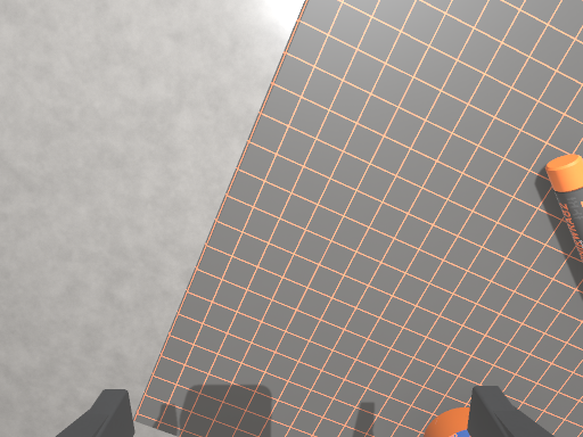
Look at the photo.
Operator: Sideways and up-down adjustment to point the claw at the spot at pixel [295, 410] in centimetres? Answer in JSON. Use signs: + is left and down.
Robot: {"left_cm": 0.1, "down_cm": 8.2}
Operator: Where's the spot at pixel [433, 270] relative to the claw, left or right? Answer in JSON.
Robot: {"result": "right"}
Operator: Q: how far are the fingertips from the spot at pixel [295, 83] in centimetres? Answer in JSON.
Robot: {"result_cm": 13.1}
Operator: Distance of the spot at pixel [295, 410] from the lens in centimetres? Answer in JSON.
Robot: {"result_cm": 21.6}
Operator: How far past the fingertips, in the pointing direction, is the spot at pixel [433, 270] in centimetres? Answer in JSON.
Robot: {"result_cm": 8.8}
